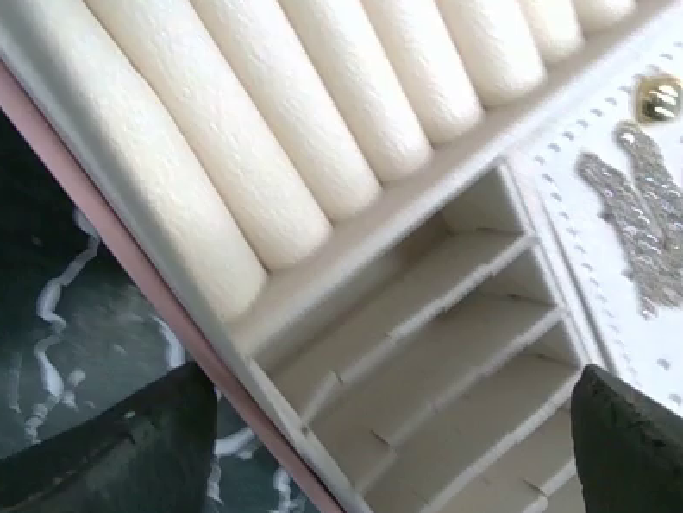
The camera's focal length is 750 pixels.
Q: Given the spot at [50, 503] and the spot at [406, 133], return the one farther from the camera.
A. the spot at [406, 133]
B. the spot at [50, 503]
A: A. the spot at [406, 133]
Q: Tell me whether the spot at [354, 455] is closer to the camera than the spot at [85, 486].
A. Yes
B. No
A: B. No
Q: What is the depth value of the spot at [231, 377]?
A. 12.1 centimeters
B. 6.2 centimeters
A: A. 12.1 centimeters
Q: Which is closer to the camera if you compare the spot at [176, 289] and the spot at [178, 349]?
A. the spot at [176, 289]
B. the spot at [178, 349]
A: A. the spot at [176, 289]
